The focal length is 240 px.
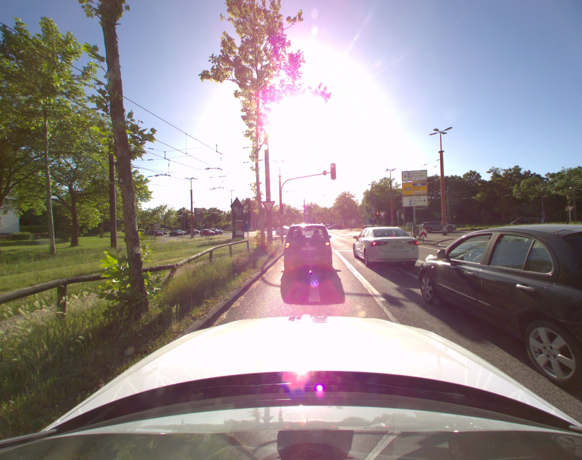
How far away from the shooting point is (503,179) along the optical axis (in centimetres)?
5716

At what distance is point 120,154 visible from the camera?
3.74 m

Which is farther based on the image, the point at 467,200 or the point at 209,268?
the point at 467,200

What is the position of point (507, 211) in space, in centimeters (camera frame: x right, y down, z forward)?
(5171, -442, 5468)

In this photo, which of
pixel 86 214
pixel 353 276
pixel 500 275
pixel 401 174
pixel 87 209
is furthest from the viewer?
pixel 87 209

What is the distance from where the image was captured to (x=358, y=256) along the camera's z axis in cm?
1146

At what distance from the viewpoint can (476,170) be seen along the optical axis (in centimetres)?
6253

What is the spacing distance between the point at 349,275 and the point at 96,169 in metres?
24.9

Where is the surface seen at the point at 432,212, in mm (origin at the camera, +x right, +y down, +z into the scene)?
(38315, -4680, 62829)

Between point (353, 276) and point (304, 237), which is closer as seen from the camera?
point (353, 276)

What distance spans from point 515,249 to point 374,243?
5.29m

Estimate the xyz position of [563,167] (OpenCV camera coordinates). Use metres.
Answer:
(36.35, -8.24, 29.94)

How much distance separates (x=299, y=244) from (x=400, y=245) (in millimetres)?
3434

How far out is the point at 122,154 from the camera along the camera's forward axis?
375cm

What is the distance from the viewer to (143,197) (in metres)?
30.1

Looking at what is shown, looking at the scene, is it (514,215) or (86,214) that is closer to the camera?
(86,214)

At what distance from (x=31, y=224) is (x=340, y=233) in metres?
68.5

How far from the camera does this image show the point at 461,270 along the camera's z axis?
3.54 m

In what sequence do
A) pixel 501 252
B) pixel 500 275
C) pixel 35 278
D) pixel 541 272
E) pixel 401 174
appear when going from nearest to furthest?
pixel 541 272 < pixel 500 275 < pixel 501 252 < pixel 35 278 < pixel 401 174

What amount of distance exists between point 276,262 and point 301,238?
163cm

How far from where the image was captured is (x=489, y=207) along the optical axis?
194ft

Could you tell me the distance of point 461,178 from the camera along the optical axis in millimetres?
63860

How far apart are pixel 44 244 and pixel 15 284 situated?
119 ft
